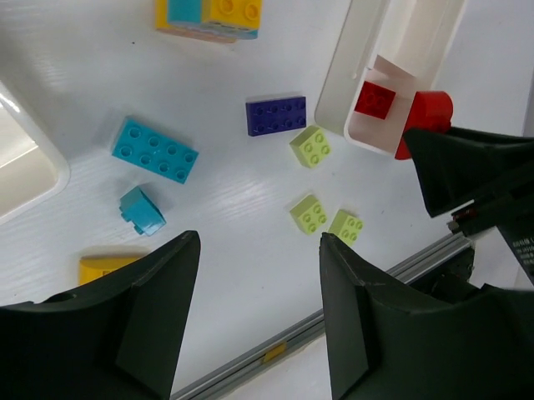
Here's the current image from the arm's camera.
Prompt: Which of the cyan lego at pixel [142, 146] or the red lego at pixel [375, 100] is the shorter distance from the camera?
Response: The cyan lego

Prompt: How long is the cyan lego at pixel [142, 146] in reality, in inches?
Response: 2.5 in

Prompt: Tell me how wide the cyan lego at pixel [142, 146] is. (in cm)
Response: 3.1 cm

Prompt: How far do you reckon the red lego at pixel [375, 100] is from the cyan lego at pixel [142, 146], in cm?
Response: 24.8 cm

